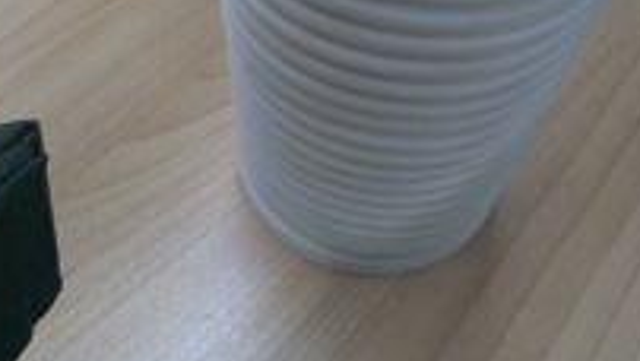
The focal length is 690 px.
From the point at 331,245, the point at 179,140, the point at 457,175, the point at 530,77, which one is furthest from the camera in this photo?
the point at 179,140

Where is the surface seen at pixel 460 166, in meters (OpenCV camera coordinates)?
(0.028, -0.003, 0.136)

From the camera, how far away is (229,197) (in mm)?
187

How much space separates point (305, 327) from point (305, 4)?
0.09 meters

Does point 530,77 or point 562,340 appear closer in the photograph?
point 530,77

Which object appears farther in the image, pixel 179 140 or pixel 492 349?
pixel 179 140

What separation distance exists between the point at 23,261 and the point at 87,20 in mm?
150

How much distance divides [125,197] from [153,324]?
3.7 cm

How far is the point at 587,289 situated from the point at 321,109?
0.10 m

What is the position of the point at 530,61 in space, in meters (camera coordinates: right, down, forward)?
(0.035, -0.020, 0.113)

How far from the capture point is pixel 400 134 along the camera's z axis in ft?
0.40

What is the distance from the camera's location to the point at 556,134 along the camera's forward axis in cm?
20.1

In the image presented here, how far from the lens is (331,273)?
17.6 centimetres

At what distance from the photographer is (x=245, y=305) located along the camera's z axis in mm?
171

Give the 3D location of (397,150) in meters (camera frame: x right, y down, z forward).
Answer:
(0.014, -0.006, 0.128)

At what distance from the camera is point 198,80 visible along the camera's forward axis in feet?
0.68

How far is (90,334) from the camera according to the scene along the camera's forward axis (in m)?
0.17

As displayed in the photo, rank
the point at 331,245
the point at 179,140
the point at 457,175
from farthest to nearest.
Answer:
1. the point at 179,140
2. the point at 331,245
3. the point at 457,175

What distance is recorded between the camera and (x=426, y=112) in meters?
0.12

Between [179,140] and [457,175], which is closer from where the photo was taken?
[457,175]

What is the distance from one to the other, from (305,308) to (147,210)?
50mm

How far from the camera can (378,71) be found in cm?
10.9
